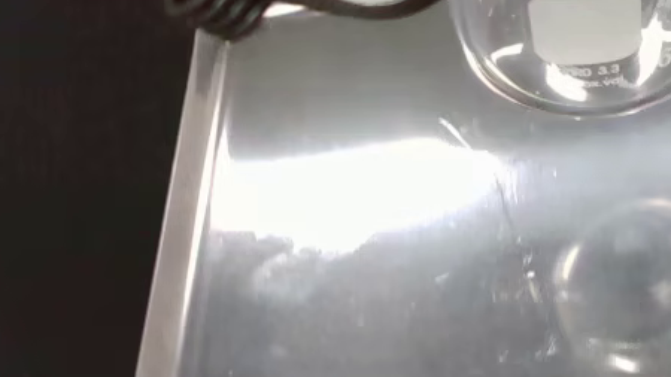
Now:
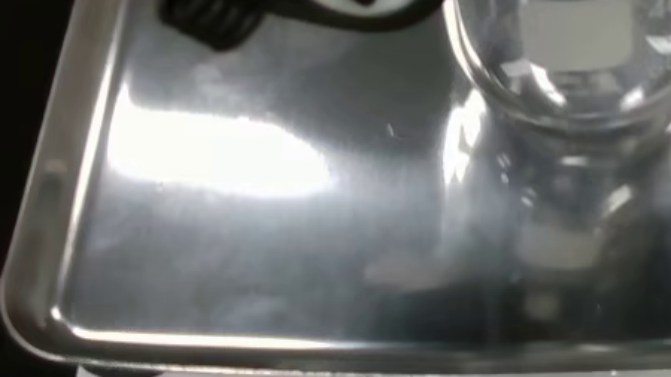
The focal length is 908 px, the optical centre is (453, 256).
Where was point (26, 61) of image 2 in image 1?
[135, 265]
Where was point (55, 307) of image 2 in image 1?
out of view
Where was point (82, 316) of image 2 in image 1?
out of view
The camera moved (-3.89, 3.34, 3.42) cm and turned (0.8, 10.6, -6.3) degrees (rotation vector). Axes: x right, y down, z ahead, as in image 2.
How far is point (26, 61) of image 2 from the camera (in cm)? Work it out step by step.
Same point in image 1: (135, 265)
Lens distortion: small
With the camera's turn undone = (135, 265) rotated by (-0.8, -10.6, 6.3) degrees = (-68, 231)
Disparity in y = 231 - 61 = 170 px
Pixels from centre = 231 - 256 = -25 px
Depth = (focal length * move down - pixels from centre * move ahead) / disparity = (908 * 3.34 - (-25) * 3.42) / 170 = (3032.72 - (-85.5)) / 170 = 3118.22 / 170 = 18.3 cm
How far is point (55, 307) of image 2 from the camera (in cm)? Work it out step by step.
Same point in image 1: out of view, so can't triangulate
Estimated depth ≈ 14.3 cm
